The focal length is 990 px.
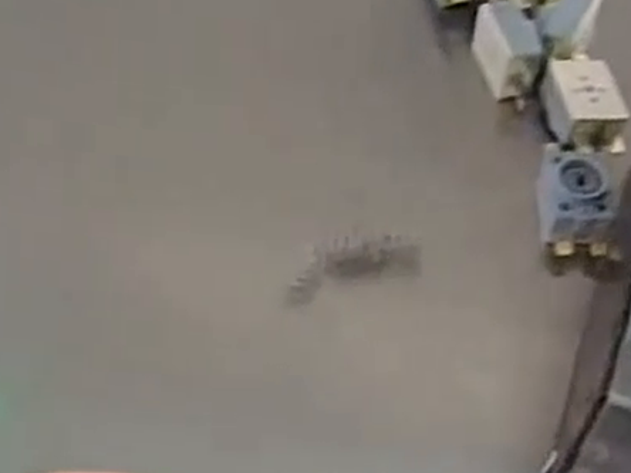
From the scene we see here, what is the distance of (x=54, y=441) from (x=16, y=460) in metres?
0.05

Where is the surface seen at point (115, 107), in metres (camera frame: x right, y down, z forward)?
(-0.225, -0.143, 1.147)

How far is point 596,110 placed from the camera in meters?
0.44

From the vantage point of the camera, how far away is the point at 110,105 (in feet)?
3.76

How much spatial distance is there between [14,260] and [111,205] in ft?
0.48

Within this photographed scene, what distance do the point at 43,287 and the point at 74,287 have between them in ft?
0.13

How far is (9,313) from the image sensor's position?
3.966ft

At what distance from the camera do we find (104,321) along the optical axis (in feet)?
3.93

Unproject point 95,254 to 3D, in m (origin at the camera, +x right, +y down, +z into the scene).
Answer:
(-0.263, 0.024, 1.196)

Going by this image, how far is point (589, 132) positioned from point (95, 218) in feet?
2.71

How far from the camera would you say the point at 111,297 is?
1187 millimetres

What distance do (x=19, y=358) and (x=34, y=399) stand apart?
54 mm

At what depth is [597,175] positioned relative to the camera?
0.42 meters

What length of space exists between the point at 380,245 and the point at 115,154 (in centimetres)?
79.0

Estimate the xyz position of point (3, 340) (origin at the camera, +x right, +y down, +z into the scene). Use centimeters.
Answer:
(-38.0, 12.7, 120.6)

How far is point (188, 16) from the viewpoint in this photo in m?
1.05

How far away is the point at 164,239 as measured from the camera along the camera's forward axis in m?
1.22

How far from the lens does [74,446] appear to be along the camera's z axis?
120.1 centimetres
